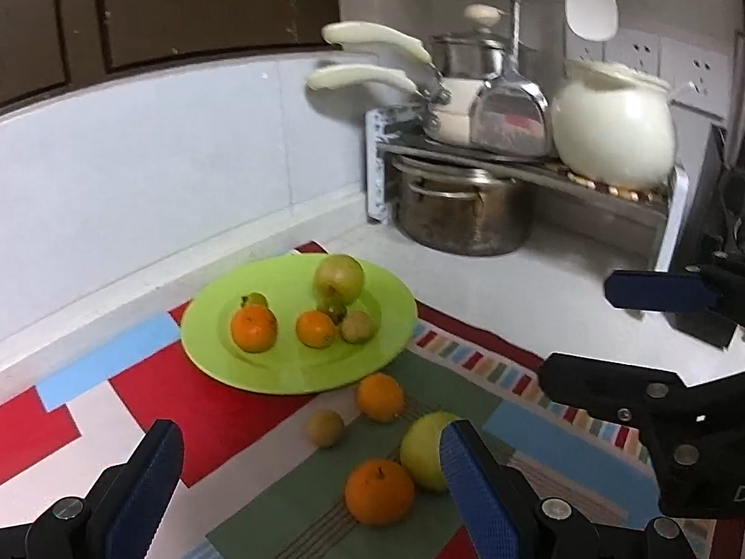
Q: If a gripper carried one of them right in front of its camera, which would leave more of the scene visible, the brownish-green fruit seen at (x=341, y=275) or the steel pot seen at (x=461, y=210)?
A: the brownish-green fruit
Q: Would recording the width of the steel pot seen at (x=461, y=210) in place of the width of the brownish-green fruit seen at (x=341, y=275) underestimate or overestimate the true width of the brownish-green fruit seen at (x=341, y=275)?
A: overestimate
